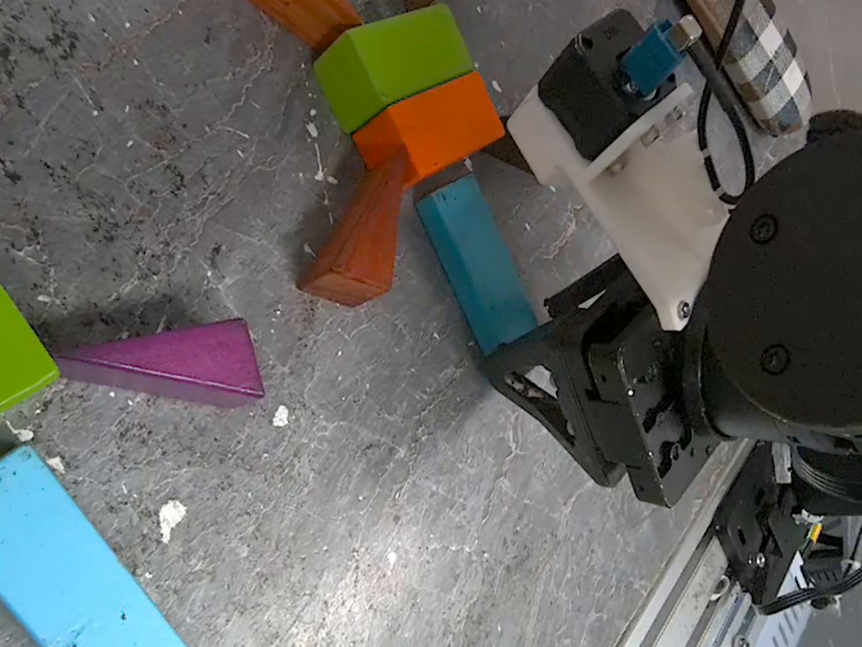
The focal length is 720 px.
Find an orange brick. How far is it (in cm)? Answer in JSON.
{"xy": [444, 123], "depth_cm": 30.3}
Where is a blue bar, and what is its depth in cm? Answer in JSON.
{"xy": [11, 519], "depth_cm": 19.8}
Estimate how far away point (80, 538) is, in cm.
20.8
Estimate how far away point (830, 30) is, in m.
0.629
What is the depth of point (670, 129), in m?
0.230
